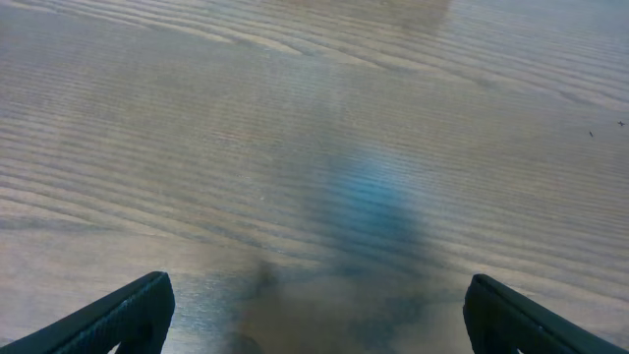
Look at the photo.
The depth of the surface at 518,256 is 8 in.
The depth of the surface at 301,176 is 9 in.
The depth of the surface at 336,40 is 12 in.
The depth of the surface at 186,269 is 7 in.
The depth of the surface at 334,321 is 7 in.
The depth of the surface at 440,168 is 9 in.
